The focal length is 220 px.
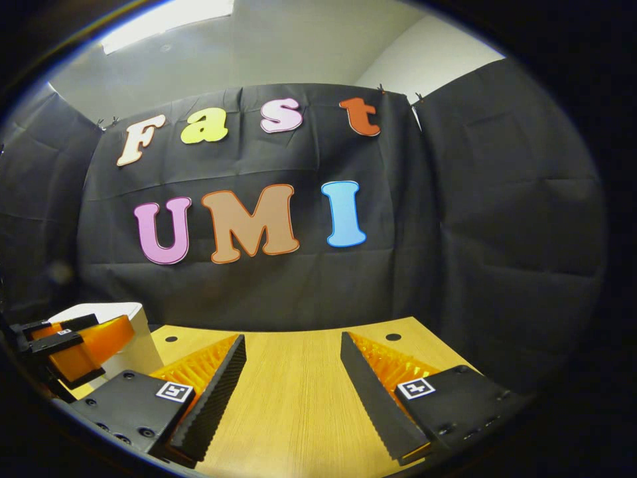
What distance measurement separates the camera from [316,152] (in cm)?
81.2

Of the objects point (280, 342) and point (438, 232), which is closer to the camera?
point (280, 342)

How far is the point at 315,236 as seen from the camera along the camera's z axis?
0.816m

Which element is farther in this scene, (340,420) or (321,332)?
(321,332)

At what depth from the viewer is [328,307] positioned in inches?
32.23

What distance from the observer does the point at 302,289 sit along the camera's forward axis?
0.805 metres

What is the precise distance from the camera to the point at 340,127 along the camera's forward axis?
0.826 metres

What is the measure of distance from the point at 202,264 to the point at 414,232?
0.881m

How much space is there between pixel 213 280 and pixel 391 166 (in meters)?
0.899

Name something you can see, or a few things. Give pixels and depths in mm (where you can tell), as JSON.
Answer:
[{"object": "wooden desktop", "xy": [292, 398], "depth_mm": 350}, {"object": "bin", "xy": [144, 352]}]

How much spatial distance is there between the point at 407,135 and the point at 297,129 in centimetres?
49.7

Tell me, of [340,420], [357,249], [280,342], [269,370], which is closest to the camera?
[340,420]

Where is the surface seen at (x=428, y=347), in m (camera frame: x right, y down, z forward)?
(0.364, 0.364, 0.543)

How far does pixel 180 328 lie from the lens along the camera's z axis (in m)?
0.685

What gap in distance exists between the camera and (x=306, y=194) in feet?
2.676

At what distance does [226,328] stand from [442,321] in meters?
1.064

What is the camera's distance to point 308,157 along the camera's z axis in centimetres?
81.0

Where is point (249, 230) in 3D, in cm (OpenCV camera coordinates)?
(-25.4, -3.9, 78.5)
